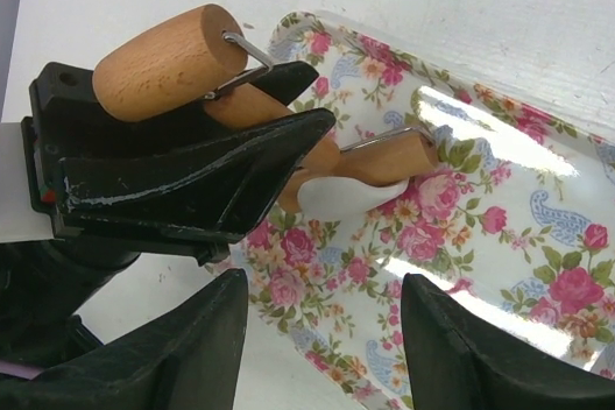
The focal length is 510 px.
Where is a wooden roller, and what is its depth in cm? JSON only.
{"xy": [177, 62], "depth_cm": 19.1}
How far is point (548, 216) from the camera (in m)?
0.279
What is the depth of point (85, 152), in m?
0.218
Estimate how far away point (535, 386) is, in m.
0.065
